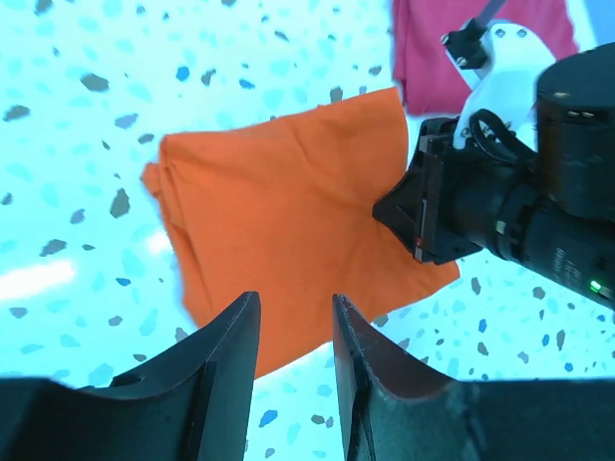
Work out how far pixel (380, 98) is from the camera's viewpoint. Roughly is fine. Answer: The distance from the camera to pixel (380, 98) is 35 cm.
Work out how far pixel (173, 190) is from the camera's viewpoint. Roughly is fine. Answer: The distance from the camera to pixel (173, 190) is 32 cm.
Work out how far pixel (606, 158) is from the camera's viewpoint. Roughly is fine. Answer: The distance from the camera to pixel (606, 158) is 14 cm.
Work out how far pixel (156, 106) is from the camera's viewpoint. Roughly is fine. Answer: The distance from the camera to pixel (156, 106) is 34 cm.
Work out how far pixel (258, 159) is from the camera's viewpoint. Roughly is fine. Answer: The distance from the camera to pixel (258, 159) is 33 cm.
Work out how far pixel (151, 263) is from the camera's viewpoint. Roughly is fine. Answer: The distance from the camera to pixel (151, 263) is 32 cm.
